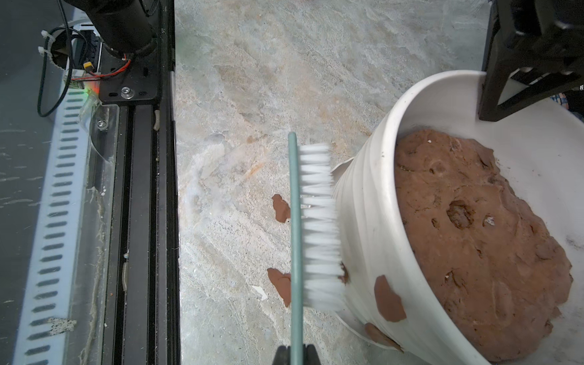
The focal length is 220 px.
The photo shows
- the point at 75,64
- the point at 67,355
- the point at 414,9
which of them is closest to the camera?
the point at 67,355

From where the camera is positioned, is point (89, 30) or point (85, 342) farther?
point (89, 30)

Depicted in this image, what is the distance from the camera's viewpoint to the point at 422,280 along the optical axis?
0.089 meters

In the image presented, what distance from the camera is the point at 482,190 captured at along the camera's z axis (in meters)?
0.161

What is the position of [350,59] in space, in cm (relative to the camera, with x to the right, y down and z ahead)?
(8.7, -17.1, 33.6)

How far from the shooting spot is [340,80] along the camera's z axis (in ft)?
1.070

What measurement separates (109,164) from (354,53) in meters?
0.352

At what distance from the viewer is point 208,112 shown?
11.23 inches

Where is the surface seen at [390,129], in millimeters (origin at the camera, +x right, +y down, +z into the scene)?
(51, -25, 116)

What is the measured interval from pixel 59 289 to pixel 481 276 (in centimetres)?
36.1

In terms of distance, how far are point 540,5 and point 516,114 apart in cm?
9.6

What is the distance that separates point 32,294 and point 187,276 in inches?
5.65

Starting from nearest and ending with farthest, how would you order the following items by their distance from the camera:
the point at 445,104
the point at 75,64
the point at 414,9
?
the point at 445,104
the point at 75,64
the point at 414,9

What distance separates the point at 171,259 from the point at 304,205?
20.9 centimetres

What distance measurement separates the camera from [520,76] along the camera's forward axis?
15.0 centimetres

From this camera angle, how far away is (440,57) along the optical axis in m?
0.364

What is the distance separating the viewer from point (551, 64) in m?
0.127

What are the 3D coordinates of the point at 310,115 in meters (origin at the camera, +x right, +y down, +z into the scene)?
(0.025, -0.085, 0.307)

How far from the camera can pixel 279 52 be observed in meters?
0.321

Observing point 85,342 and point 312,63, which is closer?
point 85,342

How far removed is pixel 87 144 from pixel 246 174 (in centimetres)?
18.1

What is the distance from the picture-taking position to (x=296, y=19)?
1.105ft
